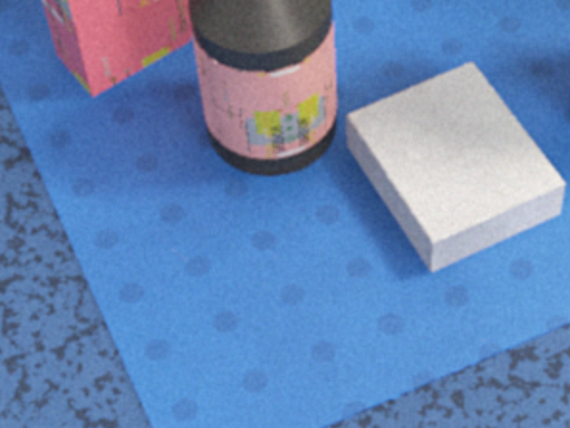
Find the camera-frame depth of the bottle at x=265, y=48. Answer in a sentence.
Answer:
The bottle at x=265, y=48 sits about 27.2 inches away.
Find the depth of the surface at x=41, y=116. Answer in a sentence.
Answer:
The surface at x=41, y=116 sits about 31.5 inches away.
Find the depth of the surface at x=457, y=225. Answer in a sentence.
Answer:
The surface at x=457, y=225 sits about 28.1 inches away.
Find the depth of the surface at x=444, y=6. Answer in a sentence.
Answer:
The surface at x=444, y=6 sits about 32.6 inches away.
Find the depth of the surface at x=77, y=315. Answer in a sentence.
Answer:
The surface at x=77, y=315 sits about 28.7 inches away.
